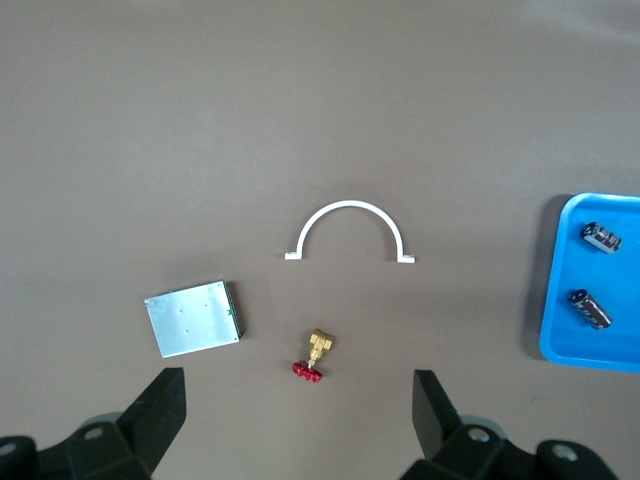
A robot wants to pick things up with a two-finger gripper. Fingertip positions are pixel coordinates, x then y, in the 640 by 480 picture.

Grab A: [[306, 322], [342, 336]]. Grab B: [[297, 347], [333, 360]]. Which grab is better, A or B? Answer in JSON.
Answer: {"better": "B", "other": "slips"}

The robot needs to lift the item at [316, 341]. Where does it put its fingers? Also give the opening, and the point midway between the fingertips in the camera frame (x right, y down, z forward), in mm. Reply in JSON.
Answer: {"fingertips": [[304, 349], [326, 357]], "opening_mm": 39, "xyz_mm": [-12, 177, 630]}

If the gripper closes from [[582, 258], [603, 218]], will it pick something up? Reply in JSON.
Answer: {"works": true}

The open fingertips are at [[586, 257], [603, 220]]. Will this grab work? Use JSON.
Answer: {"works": true}

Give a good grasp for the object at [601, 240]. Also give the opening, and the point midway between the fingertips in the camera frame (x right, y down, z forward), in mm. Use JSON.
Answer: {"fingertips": [[584, 252], [604, 224]], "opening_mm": 50, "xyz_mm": [410, -8, 581]}

